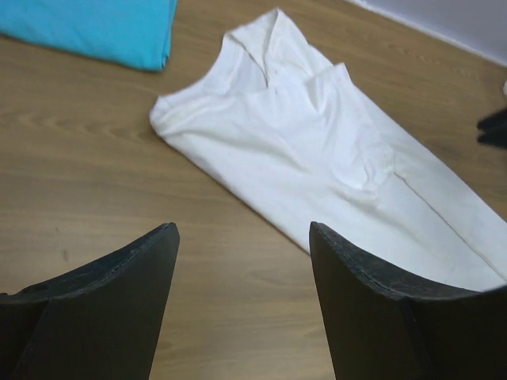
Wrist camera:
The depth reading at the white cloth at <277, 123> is 40 cm.
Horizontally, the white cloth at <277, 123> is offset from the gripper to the right.
